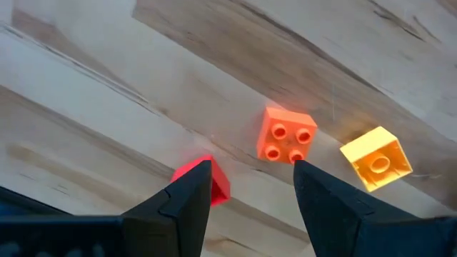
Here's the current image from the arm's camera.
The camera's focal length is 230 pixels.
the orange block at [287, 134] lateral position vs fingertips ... Right by 0.9 in
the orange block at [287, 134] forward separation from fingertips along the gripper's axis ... 1.7 in
